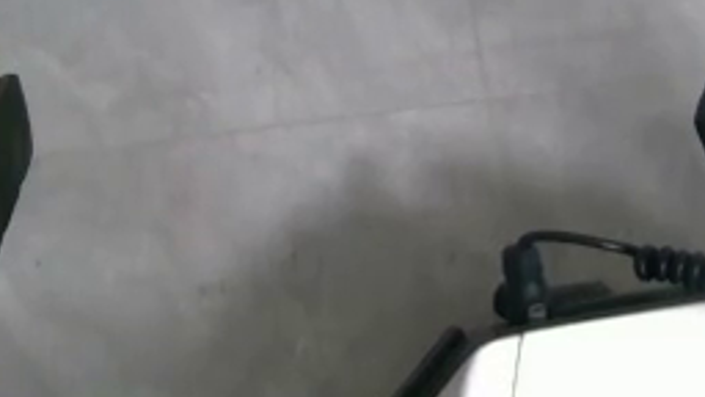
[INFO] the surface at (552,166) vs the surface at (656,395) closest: the surface at (656,395)
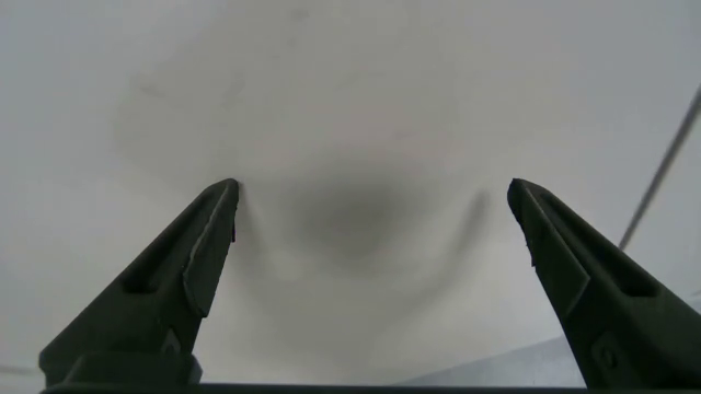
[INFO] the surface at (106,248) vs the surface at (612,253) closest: the surface at (612,253)
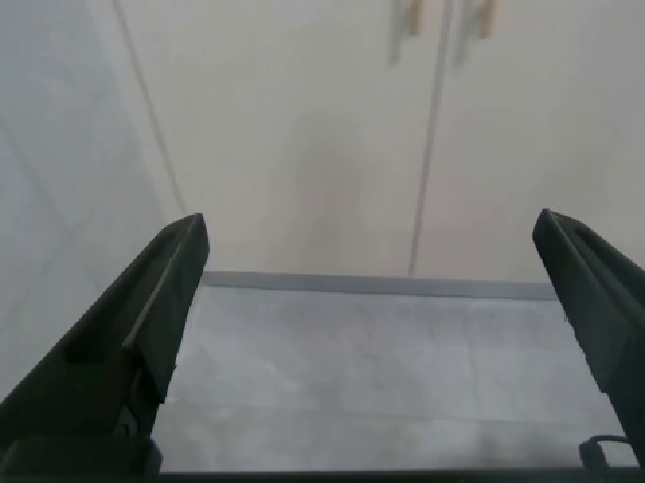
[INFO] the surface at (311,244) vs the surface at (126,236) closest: the surface at (126,236)
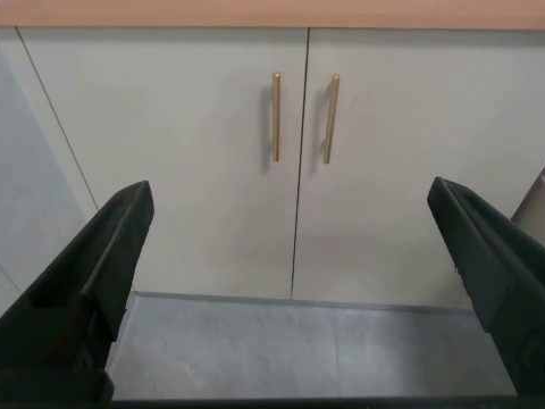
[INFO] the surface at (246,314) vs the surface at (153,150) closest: the surface at (153,150)
